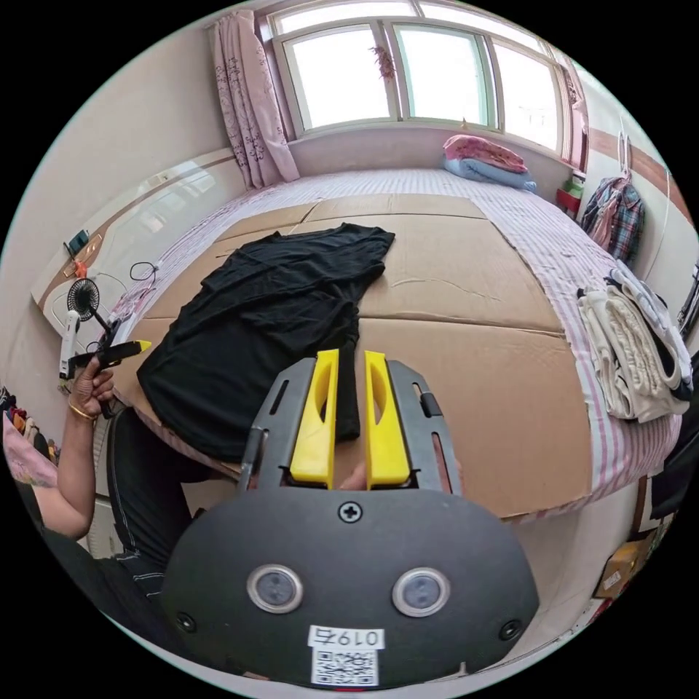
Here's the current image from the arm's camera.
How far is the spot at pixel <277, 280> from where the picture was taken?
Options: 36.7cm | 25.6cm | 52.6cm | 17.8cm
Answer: 52.6cm
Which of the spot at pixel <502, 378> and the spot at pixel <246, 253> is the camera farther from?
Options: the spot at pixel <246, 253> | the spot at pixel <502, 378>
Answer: the spot at pixel <246, 253>
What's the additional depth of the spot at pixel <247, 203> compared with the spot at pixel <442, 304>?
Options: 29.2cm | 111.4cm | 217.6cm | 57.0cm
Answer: 111.4cm
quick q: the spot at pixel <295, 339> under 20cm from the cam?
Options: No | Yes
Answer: No
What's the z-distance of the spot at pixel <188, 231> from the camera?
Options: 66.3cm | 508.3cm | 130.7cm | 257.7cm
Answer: 130.7cm
